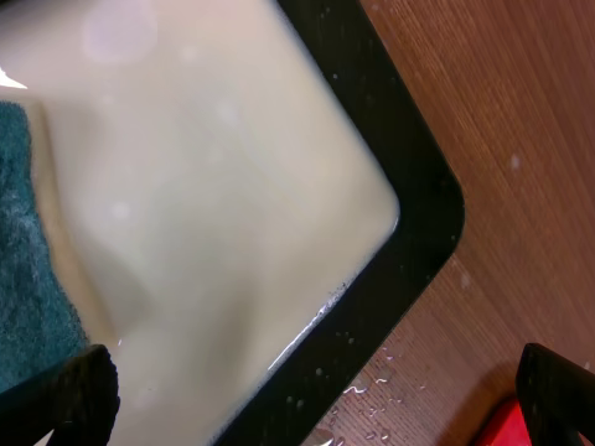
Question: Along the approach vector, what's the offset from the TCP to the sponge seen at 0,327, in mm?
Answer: 27

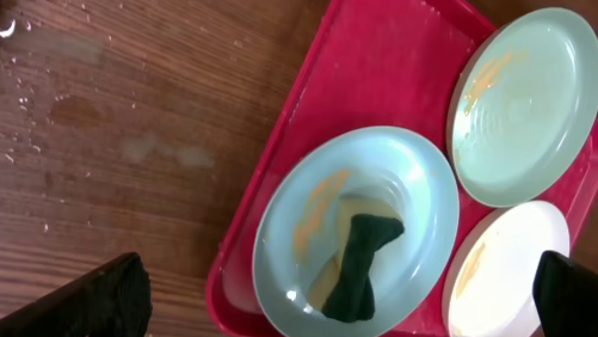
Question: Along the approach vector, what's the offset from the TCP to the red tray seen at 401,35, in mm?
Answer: 231

